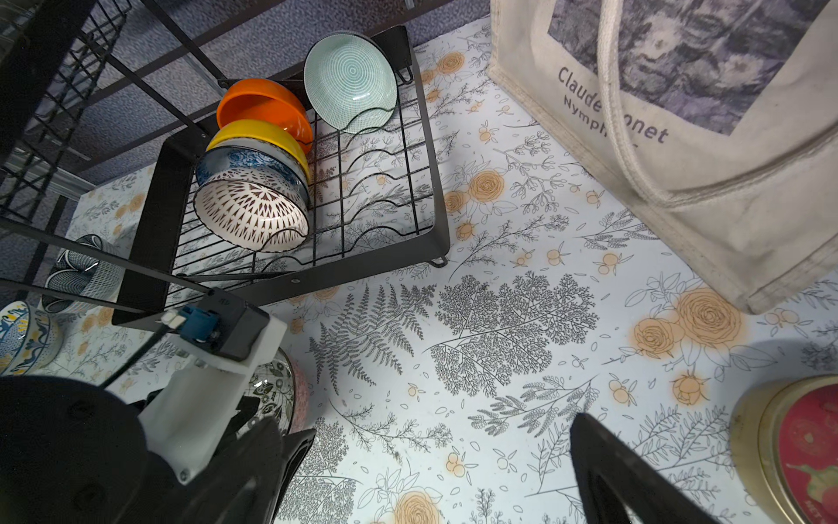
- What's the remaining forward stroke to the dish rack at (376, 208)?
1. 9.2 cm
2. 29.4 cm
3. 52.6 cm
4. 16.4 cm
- 2. 29.4 cm
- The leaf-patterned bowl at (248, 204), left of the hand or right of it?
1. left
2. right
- 1. left
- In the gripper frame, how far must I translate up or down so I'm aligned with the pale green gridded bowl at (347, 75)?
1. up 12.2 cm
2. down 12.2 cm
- 1. up 12.2 cm
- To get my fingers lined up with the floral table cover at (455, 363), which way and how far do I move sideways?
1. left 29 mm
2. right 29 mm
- 2. right 29 mm
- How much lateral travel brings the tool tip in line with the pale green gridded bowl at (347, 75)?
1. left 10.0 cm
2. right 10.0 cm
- 1. left 10.0 cm
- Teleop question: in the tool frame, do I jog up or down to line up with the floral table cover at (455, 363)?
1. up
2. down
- 2. down
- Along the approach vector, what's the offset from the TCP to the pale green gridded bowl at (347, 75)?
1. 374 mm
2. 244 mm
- 1. 374 mm
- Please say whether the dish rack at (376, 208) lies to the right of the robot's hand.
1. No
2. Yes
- 1. No
